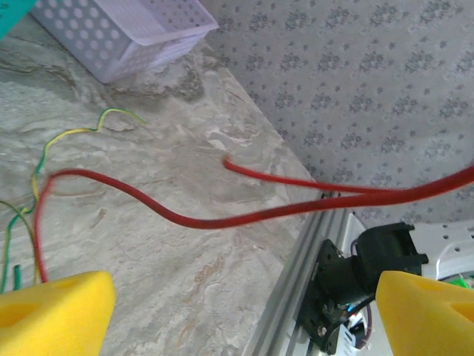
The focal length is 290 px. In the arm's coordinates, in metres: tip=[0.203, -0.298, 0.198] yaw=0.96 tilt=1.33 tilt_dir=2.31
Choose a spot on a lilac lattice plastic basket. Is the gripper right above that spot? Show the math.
Lilac lattice plastic basket: pixel (119, 38)
Where the gripper would land: below the image
Offset right in the image ≈ -0.089 m
Offset up in the image ≈ 0.284 m
Image right, in the arm's axes = (cos(yaw), sin(yaw)) = (cos(0.96), sin(0.96)) = (0.574, 0.819)
Image up, in the arm's axes = (-sin(yaw), cos(yaw)) = (-0.819, 0.574)
Move = offset right * image right + offset up * image up = -0.089 * (0.574, 0.819) + 0.284 * (-0.819, 0.574) = (-0.284, 0.090) m
Target = tip + move = (0.203, -0.298) + (-0.284, 0.090) = (-0.081, -0.208) m
Length of the move = sqrt((-0.284)^2 + 0.090^2) = 0.298 m
Lined up (within 0.02 m)? 0.298 >= 0.02, so no
